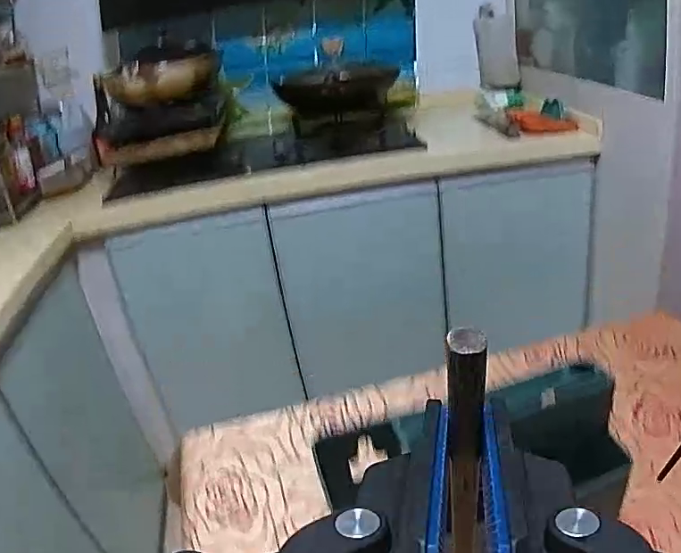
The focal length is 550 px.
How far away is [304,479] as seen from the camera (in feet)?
1.727

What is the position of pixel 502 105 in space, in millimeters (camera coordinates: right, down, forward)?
(440, -486, 1450)

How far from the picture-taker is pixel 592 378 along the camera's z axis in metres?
0.349

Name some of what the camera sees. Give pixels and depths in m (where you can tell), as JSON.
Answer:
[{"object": "dark chopstick", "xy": [465, 407]}, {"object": "dark green utensil holder", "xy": [576, 433], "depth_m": 0.356}]

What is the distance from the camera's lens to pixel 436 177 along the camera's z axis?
1134 mm

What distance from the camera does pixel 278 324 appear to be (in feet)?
4.082

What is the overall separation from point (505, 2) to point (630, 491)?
150.7 cm

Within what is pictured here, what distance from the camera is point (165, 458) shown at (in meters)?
1.383

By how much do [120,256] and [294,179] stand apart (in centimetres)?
41.5

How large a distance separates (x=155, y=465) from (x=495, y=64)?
4.828ft

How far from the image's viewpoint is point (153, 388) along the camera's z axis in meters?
1.285

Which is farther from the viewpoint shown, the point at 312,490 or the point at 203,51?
the point at 203,51

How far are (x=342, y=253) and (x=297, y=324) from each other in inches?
7.76

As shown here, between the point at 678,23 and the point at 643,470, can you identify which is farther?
the point at 678,23

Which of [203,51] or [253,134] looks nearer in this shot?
[203,51]

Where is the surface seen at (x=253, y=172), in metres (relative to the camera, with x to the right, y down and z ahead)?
(-0.190, -0.220, 1.159)

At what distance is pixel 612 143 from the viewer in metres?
1.079

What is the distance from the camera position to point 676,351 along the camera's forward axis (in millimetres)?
591
